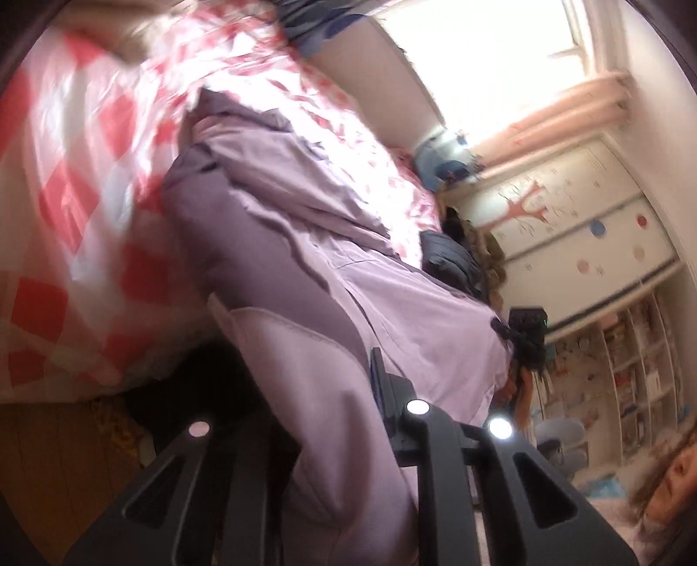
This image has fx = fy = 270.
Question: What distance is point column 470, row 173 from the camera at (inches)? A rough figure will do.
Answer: About 65 in

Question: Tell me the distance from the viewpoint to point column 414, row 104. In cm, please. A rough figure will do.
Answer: About 122 cm

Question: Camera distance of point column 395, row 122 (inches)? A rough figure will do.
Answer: About 53 in

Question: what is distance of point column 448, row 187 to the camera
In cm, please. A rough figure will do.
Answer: About 183 cm

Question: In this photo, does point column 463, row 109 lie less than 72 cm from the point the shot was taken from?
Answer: Nope

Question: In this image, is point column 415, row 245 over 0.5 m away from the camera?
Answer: Yep

